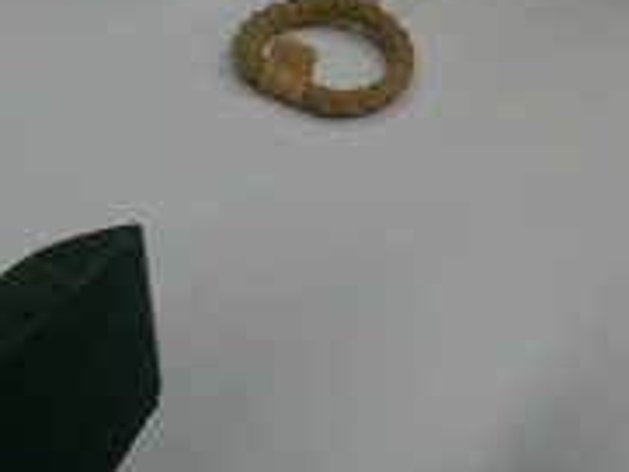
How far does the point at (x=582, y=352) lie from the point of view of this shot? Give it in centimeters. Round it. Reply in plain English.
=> The camera sees the point at (x=582, y=352) at a depth of 18 centimeters.
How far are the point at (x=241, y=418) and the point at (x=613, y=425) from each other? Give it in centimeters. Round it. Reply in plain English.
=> Taking depth into account, the point at (x=241, y=418) and the point at (x=613, y=425) are 9 centimeters apart.
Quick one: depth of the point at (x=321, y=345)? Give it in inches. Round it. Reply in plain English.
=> From where the picture was taken, the point at (x=321, y=345) is about 7 inches away.
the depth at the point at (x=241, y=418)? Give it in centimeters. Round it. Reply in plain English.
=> The estimated depth of the point at (x=241, y=418) from the camera is 17 centimeters.
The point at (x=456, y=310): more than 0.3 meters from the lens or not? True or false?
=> false
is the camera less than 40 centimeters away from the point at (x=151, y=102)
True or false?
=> true
